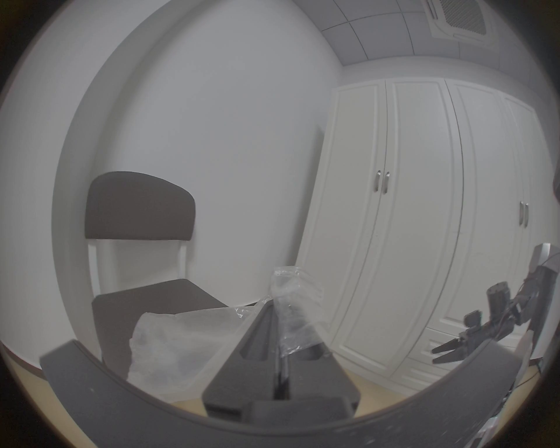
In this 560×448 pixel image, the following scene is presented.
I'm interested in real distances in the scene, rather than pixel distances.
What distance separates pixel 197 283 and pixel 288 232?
717 mm

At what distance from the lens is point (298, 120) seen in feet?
3.186

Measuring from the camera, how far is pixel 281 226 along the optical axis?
3.581 ft

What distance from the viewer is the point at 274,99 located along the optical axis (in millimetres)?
784

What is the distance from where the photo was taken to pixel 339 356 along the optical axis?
659 mm

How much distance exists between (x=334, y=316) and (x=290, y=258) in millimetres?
612

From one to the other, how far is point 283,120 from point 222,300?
4.016 ft

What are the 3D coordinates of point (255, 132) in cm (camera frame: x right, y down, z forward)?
(-13.6, -51.2, 75.9)

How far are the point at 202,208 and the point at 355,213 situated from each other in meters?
0.757

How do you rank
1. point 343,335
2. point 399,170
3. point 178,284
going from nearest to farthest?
point 178,284, point 399,170, point 343,335

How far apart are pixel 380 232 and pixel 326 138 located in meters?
0.659

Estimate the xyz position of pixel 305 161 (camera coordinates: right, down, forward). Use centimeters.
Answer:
(20.4, -49.6, 113.2)

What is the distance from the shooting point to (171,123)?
18.09 inches

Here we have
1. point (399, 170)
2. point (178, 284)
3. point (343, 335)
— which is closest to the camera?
point (178, 284)

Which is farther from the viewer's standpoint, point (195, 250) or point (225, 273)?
point (225, 273)

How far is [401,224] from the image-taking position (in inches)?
22.49

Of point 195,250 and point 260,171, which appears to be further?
point 260,171

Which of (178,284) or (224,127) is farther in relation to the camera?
(224,127)

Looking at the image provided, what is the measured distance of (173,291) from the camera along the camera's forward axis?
1.383 ft

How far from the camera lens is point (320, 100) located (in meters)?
1.106

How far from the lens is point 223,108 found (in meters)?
0.595

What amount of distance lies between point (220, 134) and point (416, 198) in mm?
962

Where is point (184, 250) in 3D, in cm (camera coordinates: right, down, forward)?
(-38.8, 10.9, 54.5)
